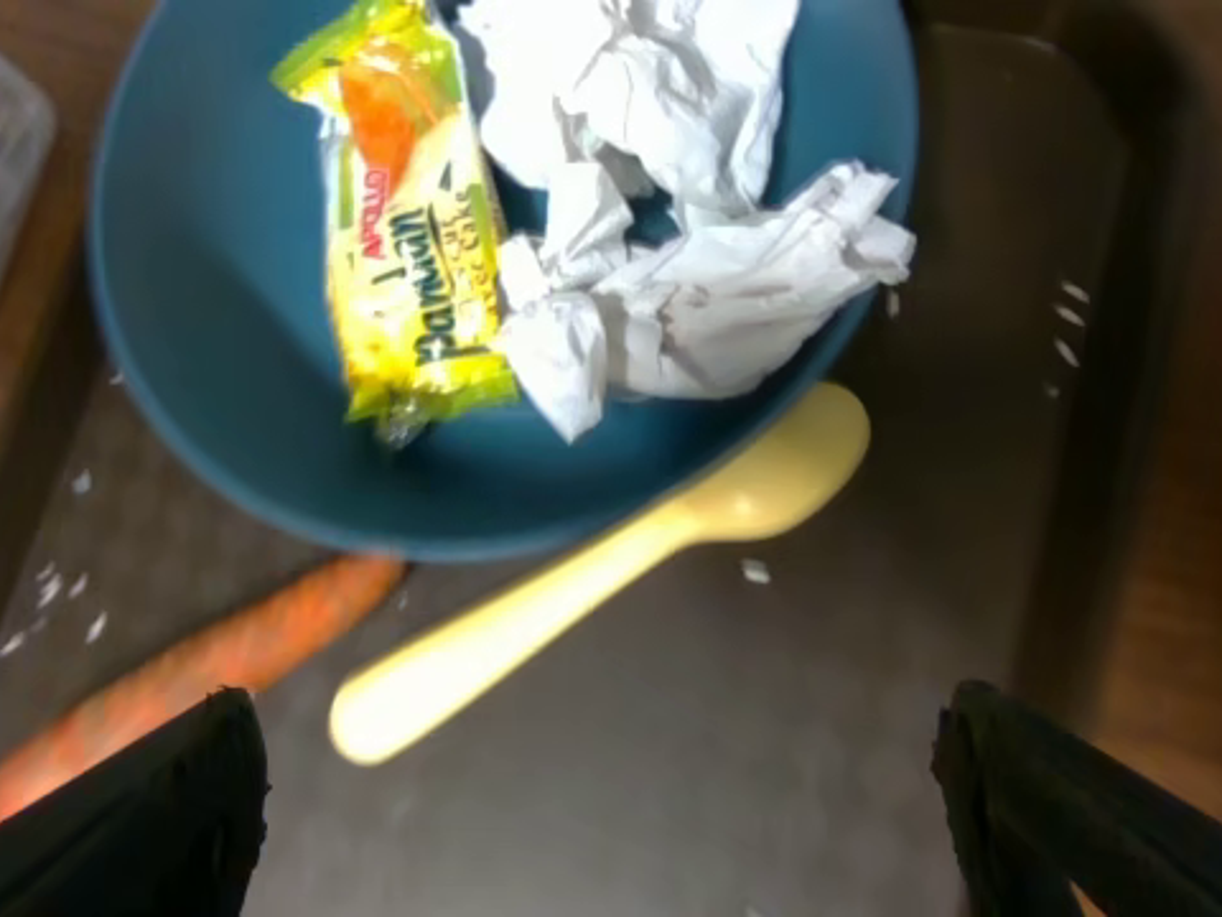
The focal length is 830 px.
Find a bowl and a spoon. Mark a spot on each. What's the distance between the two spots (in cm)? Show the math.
Bowl: at (238, 281), depth ≈ 23.3 cm
Spoon: at (594, 574), depth ≈ 21.4 cm
Difference in the image plane ≈ 12.8 cm
Depth difference = 23.3 - 21.4 = 1.9 cm
Straight-line distance = sqrt(difference in the image plane^2 + depth difference^2) = sqrt(12.8^2 + 1.9^2) = 12.9 cm
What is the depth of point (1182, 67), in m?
0.213
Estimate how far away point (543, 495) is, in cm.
20.1
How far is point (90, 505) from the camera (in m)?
0.248
